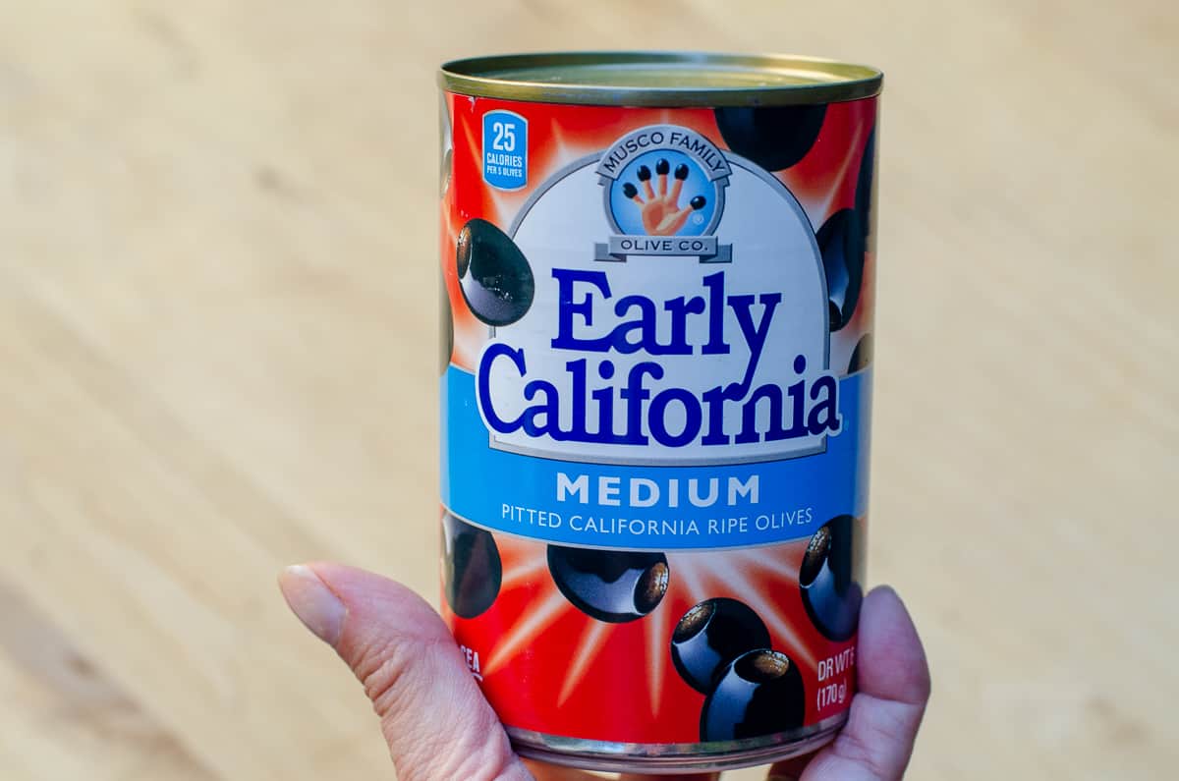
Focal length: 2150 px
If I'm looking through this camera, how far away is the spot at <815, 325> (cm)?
35.0
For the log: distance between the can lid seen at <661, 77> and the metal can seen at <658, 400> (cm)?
6.9
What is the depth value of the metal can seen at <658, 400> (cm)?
34.3
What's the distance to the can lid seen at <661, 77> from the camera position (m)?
0.382
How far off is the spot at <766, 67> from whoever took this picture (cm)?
37.7
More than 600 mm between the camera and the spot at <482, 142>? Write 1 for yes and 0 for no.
0
